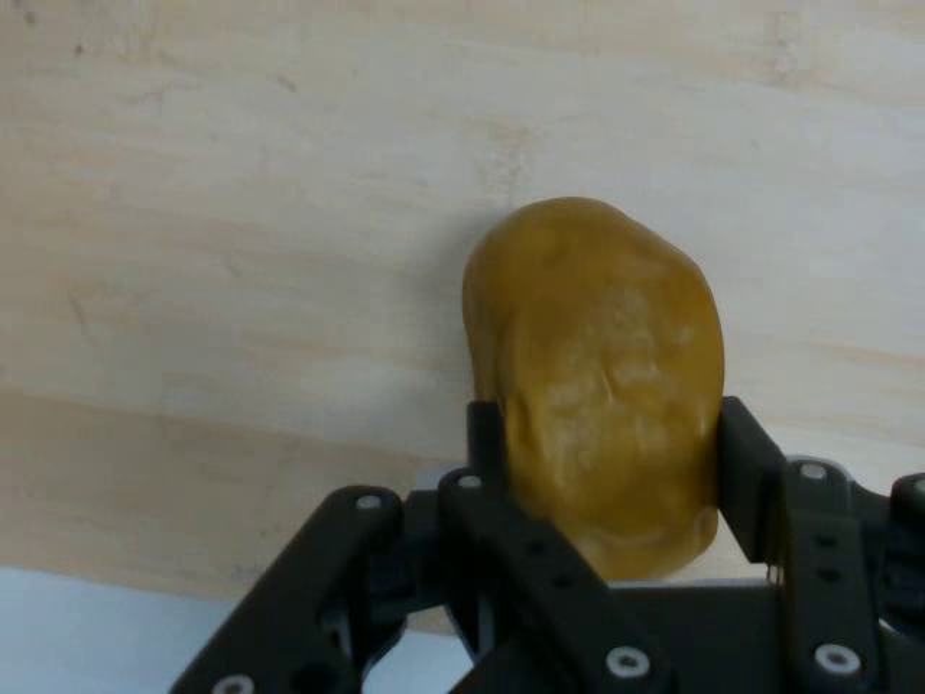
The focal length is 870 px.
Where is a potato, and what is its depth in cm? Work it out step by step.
Pixel: (593, 321)
Opposite edges: (499, 404), (723, 369)
Apparent span = sqrt((723 - 499)**2 + (404 - 369)**2) = 227 px
Actual span ~ 4.6 cm
Distance from the camera = focal length * actual span / apparent span = 870 * 4.6 / 227 = 17.6 cm
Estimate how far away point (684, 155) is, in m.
0.24
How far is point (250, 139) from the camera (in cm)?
23.7
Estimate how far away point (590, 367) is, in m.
0.17
